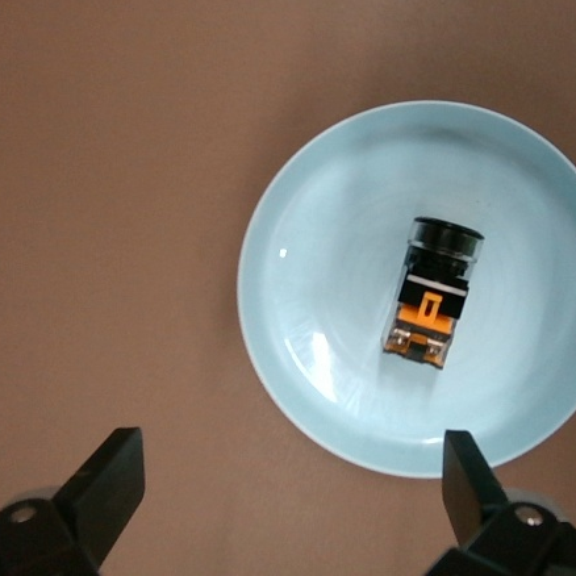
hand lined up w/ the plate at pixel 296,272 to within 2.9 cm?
No.

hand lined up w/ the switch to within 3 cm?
No.

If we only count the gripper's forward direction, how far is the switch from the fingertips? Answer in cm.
7.1 cm.

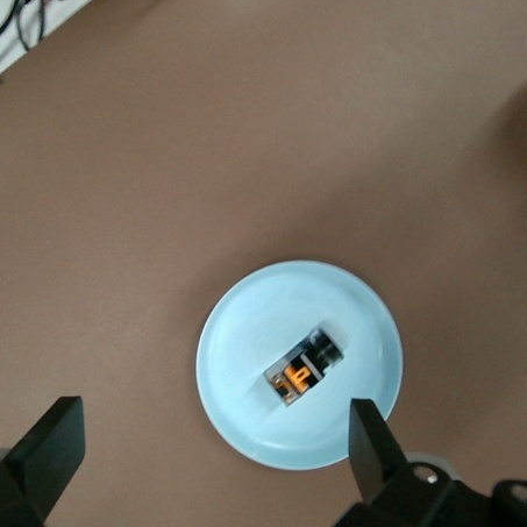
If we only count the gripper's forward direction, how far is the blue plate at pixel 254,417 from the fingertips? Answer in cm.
23.8 cm.

